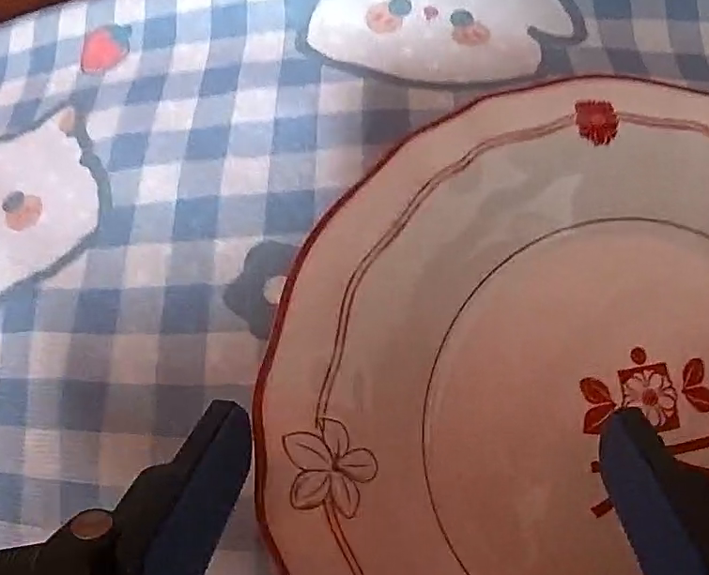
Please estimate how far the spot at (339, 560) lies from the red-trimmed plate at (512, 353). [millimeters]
64 mm
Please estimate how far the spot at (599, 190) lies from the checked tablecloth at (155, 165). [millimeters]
136 mm
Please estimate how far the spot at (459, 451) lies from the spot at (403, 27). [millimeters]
147 mm
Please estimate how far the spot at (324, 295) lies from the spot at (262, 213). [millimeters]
57 mm
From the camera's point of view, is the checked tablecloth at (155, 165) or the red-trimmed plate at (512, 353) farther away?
The checked tablecloth
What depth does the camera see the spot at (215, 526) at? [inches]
3.8 in
